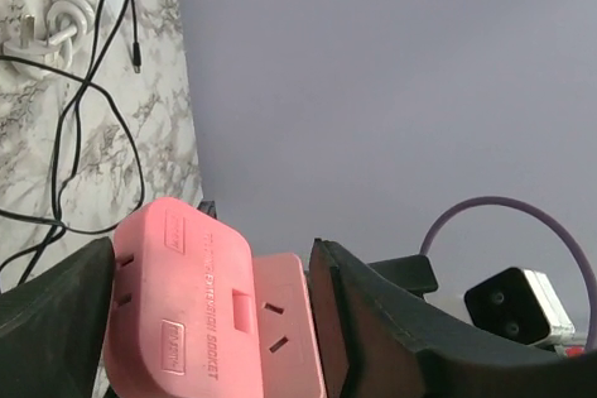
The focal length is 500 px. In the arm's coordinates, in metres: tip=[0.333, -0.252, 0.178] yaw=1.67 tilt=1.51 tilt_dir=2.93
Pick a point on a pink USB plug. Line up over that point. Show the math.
Pink USB plug: pixel (181, 343)
Where the gripper would land: (147, 253)
Offset right in the picture ~ 0.007 m
Offset up in the picture ~ -0.027 m
Picture right, in the arm's axes = (cos(yaw), sin(yaw)) = (cos(1.67), sin(1.67)) = (-0.099, 0.995)
Picture up, in the arm's axes = (-sin(yaw), cos(yaw)) = (-0.995, -0.099)
Move = offset right * picture right + offset up * picture up = 0.007 * (-0.099, 0.995) + (-0.027) * (-0.995, -0.099) = (0.026, 0.010) m
Target = tip + move = (0.333, -0.252) + (0.026, 0.010) = (0.359, -0.242) m
Distance to move = sqrt(0.026**2 + 0.010**2) = 0.028 m
Already lined up (within 0.02 m)? 0.028 >= 0.02, so no
